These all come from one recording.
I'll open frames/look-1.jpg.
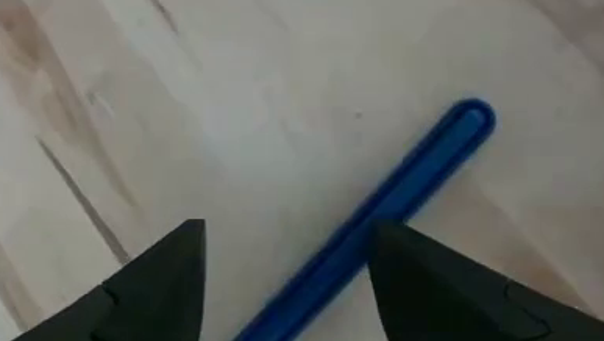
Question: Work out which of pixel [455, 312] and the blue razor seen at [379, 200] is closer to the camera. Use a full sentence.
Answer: Between pixel [455, 312] and the blue razor seen at [379, 200], the one more in the foreground is pixel [455, 312].

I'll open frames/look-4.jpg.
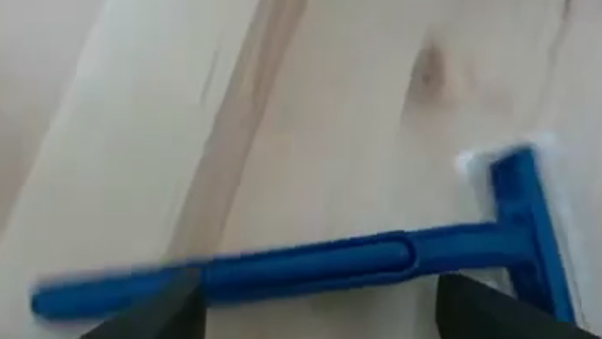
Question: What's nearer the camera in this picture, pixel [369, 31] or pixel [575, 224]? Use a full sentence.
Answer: The nearer to the camera, of pixel [369, 31] and pixel [575, 224], is pixel [575, 224].

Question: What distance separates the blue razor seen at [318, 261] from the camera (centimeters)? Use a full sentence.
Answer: From where the picture was taken, the blue razor seen at [318, 261] is about 11.2 centimeters away.

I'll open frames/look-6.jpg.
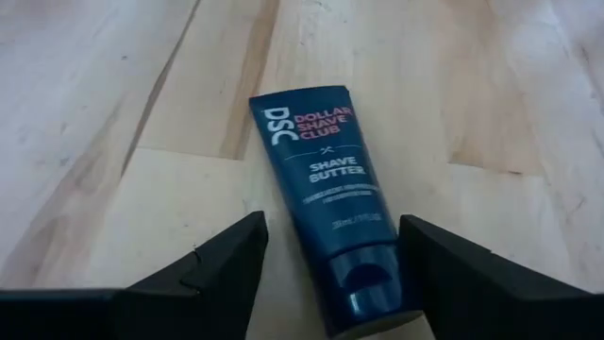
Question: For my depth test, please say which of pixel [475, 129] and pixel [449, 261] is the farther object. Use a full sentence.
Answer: Measured from the camera, the farther of pixel [475, 129] and pixel [449, 261] is pixel [475, 129].

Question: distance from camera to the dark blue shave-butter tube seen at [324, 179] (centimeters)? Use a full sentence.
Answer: Measured from the camera, the dark blue shave-butter tube seen at [324, 179] is 9.6 centimeters away.

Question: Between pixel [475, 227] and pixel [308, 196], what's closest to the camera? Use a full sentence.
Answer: In the comparison between pixel [475, 227] and pixel [308, 196], the closer to the camera is pixel [308, 196].

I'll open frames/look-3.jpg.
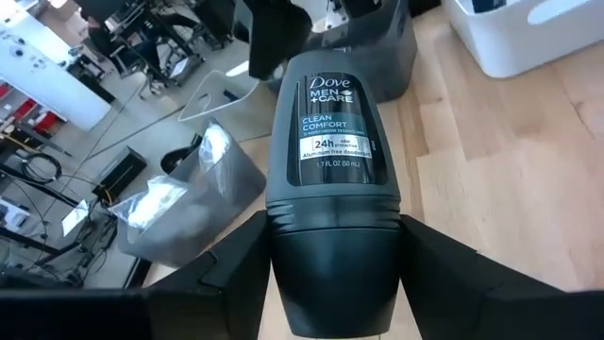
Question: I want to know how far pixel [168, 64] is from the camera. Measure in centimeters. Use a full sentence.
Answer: As far as I can tell, pixel [168, 64] is 429.0 centimeters from the camera.

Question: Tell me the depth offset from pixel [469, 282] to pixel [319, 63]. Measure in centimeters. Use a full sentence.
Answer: Pixel [319, 63] is more remote from the camera than pixel [469, 282] by 4.6 centimeters.

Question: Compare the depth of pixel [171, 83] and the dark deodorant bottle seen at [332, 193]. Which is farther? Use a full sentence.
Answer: Checking pixel [171, 83] against the dark deodorant bottle seen at [332, 193], the farther from the camera turns out to be pixel [171, 83].

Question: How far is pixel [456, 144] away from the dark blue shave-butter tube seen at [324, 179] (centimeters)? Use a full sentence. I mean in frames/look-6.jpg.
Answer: Pixel [456, 144] and the dark blue shave-butter tube seen at [324, 179] are 7.6 centimeters apart.

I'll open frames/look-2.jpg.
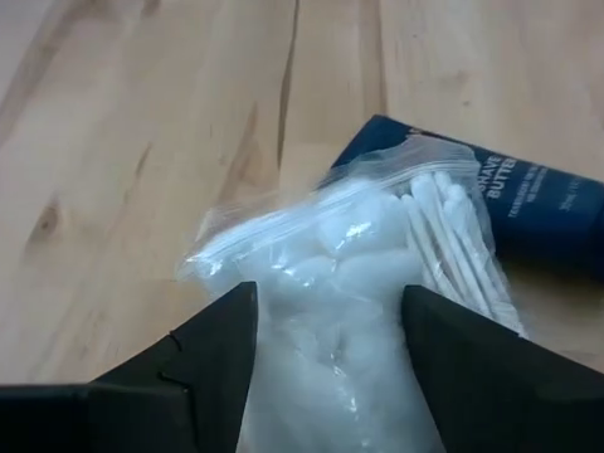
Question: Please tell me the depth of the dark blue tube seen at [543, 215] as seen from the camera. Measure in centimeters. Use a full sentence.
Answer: The camera's distance to the dark blue tube seen at [543, 215] comes out to 11.7 centimeters.

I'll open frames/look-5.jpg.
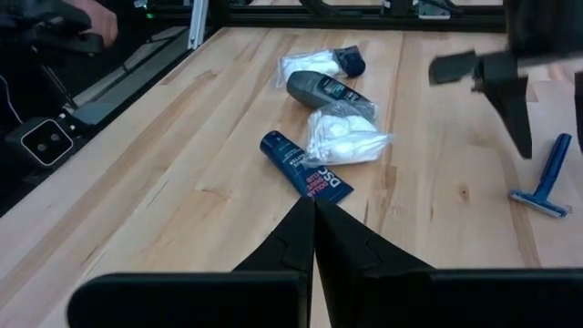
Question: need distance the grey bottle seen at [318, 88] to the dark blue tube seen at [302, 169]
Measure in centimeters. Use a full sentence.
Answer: Taking depth into account, the grey bottle seen at [318, 88] and the dark blue tube seen at [302, 169] are 11.9 centimeters apart.

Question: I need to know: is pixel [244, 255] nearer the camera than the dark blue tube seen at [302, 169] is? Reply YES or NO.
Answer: YES

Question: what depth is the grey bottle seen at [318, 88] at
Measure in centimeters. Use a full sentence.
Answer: The range from the camera to the grey bottle seen at [318, 88] is 35.7 centimeters.

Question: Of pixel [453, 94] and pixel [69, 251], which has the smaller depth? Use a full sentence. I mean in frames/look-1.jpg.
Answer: Of pixel [453, 94] and pixel [69, 251], the one in front from the camera's view is pixel [453, 94].

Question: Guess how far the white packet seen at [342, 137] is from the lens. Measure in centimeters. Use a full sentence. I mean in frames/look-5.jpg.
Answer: The white packet seen at [342, 137] lies at roughly 29.8 centimeters from the camera.

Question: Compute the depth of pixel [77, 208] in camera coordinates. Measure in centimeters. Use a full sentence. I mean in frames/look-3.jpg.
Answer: The range from the camera to pixel [77, 208] is 302.4 centimeters.

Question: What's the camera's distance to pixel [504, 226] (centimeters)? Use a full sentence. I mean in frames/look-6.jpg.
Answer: Along the camera's viewing axis, pixel [504, 226] is 12.0 centimeters out.

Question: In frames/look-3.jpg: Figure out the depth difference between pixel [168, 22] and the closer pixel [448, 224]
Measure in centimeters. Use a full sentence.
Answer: Compared with pixel [448, 224], pixel [168, 22] is farther from the lens by 369.4 centimeters.

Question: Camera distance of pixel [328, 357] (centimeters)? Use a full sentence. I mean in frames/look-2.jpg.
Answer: The depth of pixel [328, 357] is 10.1 centimeters.

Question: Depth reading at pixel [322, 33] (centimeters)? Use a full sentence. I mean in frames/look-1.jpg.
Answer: Pixel [322, 33] is at a depth of 12.7 centimeters.

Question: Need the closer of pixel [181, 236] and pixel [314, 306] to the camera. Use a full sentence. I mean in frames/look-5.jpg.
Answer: Measured from the camera, the closer of pixel [181, 236] and pixel [314, 306] is pixel [314, 306].

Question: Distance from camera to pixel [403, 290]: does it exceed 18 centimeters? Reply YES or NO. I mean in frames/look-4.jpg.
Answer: NO

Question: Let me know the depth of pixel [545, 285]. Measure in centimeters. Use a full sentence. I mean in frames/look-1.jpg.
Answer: The depth of pixel [545, 285] is 11.5 centimeters.

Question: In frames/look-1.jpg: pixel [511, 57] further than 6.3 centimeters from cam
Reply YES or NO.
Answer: YES

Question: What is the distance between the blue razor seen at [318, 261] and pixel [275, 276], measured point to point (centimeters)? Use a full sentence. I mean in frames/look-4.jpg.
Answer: The distance separating the blue razor seen at [318, 261] and pixel [275, 276] is roughly 0.9 centimeters.

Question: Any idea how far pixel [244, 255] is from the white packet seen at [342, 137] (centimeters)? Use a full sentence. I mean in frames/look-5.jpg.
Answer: The actual distance between pixel [244, 255] and the white packet seen at [342, 137] is close to 14.6 centimeters.

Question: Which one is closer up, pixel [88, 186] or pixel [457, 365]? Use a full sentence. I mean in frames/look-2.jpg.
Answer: When pixel [88, 186] and pixel [457, 365] are compared by distance to the camera, the closer is pixel [457, 365].

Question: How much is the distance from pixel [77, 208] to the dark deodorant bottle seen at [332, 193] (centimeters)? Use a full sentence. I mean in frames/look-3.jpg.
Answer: The distance of pixel [77, 208] from the dark deodorant bottle seen at [332, 193] is about 373.0 centimeters.

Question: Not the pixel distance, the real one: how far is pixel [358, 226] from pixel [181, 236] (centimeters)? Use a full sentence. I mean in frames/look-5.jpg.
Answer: Pixel [358, 226] and pixel [181, 236] sit about 23.0 centimeters from each other.

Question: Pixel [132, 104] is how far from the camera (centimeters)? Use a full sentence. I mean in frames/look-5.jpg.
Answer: Pixel [132, 104] lies at roughly 44.6 centimeters from the camera.

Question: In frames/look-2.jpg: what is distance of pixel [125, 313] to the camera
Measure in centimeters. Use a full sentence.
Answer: The camera is separated from pixel [125, 313] by 12.6 centimeters.

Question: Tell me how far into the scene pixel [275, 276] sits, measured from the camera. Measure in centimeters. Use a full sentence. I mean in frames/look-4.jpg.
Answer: As far as I can tell, pixel [275, 276] is 11.3 centimeters from the camera.

